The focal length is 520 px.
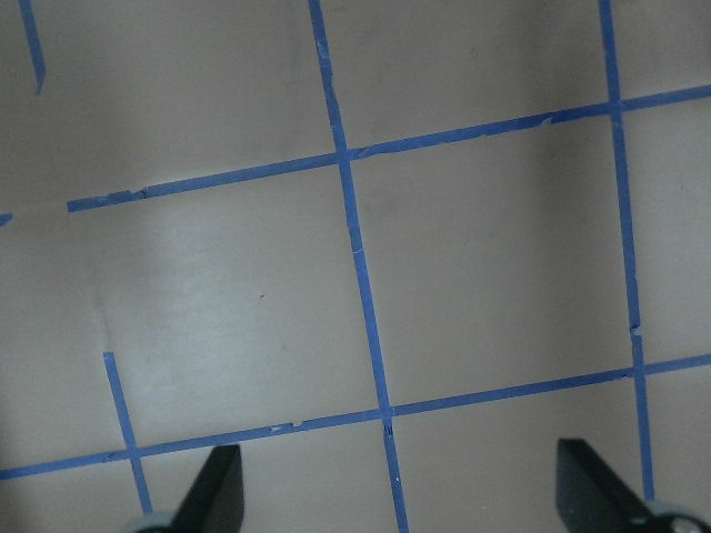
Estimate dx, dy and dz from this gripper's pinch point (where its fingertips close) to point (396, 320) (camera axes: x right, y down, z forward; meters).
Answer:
(0.023, -0.008, 0.316)

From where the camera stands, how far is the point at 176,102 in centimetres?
44.8

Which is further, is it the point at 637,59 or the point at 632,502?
the point at 637,59

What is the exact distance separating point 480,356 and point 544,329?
0.064 metres

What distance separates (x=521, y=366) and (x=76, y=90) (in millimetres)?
469

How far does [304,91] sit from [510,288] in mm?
252

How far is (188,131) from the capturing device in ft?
1.480

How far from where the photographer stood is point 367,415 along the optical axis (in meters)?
0.491

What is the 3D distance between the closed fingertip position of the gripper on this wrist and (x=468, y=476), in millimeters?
382

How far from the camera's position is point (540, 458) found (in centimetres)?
49.6

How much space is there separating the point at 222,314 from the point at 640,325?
0.384 metres

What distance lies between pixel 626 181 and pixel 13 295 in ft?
1.850

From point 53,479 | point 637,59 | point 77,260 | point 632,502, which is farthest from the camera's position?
point 53,479

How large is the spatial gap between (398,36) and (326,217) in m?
0.165

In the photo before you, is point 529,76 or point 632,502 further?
point 529,76

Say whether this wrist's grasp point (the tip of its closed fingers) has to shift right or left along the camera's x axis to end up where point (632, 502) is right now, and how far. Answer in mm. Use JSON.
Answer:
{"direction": "right", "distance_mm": 48}

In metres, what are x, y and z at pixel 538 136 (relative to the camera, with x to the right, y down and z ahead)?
(0.156, -0.113, 0.448)

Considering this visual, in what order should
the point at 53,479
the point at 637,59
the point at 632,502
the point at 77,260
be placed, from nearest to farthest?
the point at 632,502 < the point at 637,59 < the point at 77,260 < the point at 53,479

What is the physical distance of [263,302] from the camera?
1.558 ft

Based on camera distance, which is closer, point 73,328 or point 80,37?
point 80,37

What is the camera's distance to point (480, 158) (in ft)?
1.481

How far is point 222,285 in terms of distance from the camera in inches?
18.62

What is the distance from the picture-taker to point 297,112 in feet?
1.468

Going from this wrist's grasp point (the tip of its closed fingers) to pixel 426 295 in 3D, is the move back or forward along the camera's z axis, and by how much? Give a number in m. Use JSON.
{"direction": "forward", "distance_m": 0.312}

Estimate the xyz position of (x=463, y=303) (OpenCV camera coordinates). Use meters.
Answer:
(0.097, 0.034, 0.472)

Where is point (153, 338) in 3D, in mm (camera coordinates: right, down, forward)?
(-190, 67, 481)

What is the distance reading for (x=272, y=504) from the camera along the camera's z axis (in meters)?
0.507
